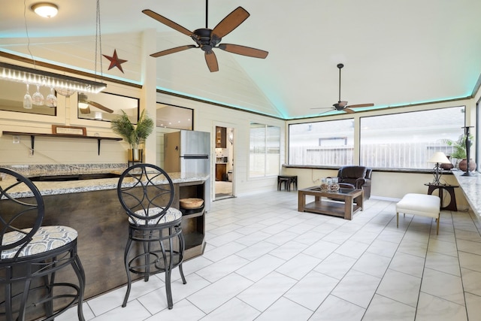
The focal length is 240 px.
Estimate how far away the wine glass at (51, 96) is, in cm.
296.7
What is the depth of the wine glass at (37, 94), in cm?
277.7
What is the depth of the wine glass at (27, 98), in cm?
276.6
